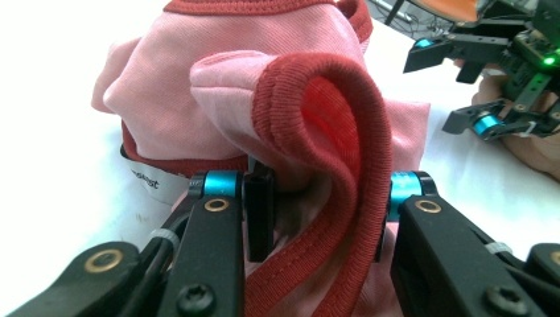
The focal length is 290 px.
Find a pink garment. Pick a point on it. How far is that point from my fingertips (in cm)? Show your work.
Where the fingertips would meet: pixel (304, 177), depth ≈ 11.4 cm
Pink garment: pixel (242, 81), depth ≈ 7.3 cm
Ahead = object depth - fingertip depth = 7.3 - 11.4 = -4.1 cm
Right of the fingertips ≈ -1.9 cm
Down from the fingertips ≈ -2.7 cm
Distance = sqrt(ahead^2 + right^2 + down^2) = sqrt((-4.1)^2 + (-1.9)^2 + (-2.7)^2) = 5.3 cm
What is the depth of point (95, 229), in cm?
15.0
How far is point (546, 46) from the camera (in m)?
0.22
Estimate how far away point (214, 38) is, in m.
0.10
